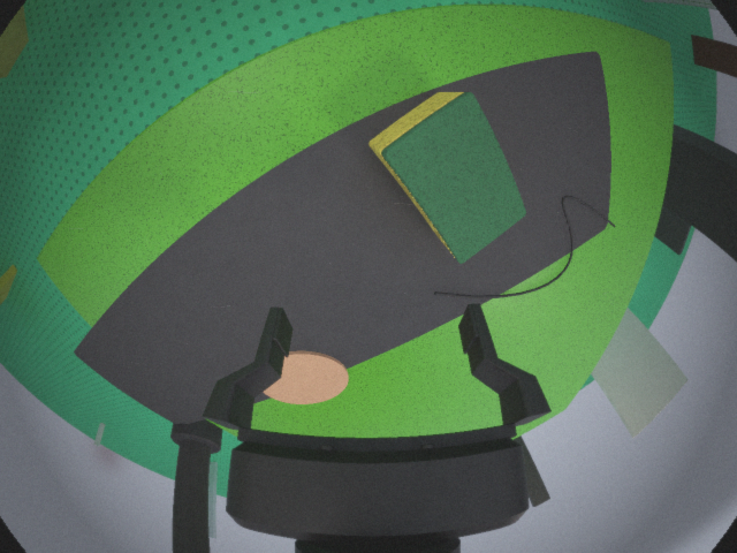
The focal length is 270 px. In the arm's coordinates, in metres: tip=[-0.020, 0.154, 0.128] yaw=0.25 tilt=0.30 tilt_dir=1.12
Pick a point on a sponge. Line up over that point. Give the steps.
Sponge: pixel (453, 172)
Where the gripper would land: (351, 237)
Offset right in the picture ~ 0.052 m
Offset up in the picture ~ 0.055 m
Picture right, in the arm's axes = (cos(yaw), sin(yaw)) = (cos(0.25), sin(0.25)) = (0.969, 0.247)
Picture up, in the arm's axes = (-sin(yaw), cos(yaw)) = (-0.247, 0.969)
Move = offset right * picture right + offset up * picture up = 0.052 * (0.969, 0.247) + 0.055 * (-0.247, 0.969) = (0.037, 0.066) m
Goal = tip + move = (-0.020, 0.154) + (0.037, 0.066) = (0.017, 0.220) m
Length of the move = sqrt(0.037**2 + 0.066**2) = 0.076 m
Lined up before moving (within 0.02 m)? 0.076 >= 0.02, so no
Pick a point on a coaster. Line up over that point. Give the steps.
Coaster: pixel (309, 378)
Where the gripper would land: (351, 237)
Offset right in the picture ~ -0.058 m
Offset up in the picture ~ -0.158 m
Picture right, in the arm's axes = (cos(yaw), sin(yaw)) = (cos(0.25), sin(0.25)) = (0.969, 0.247)
Picture up, in the arm's axes = (-sin(yaw), cos(yaw)) = (-0.247, 0.969)
Move = offset right * picture right + offset up * picture up = -0.058 * (0.969, 0.247) + (-0.158) * (-0.247, 0.969) = (-0.017, -0.167) m
Goal = tip + move = (-0.020, 0.154) + (-0.017, -0.167) = (-0.037, -0.013) m
Length of the move = sqrt((-0.017)**2 + (-0.167)**2) = 0.168 m
Lined up before moving (within 0.02 m)? 0.168 >= 0.02, so no
